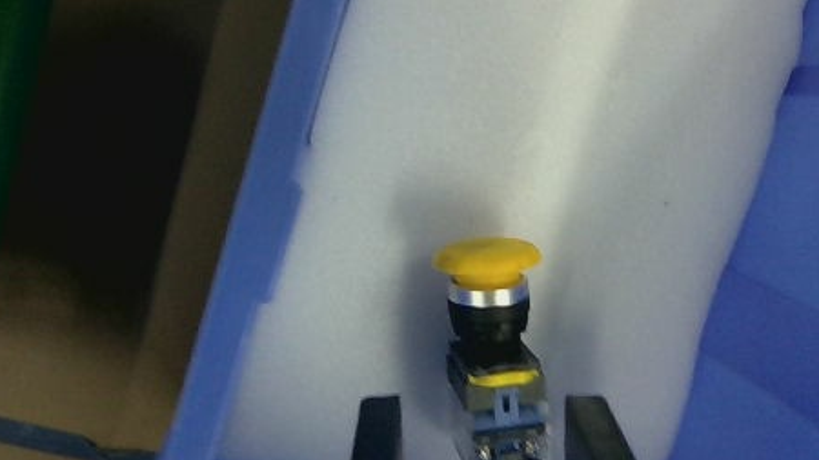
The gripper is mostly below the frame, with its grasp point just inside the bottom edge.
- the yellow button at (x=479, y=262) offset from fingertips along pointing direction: 13 centimeters
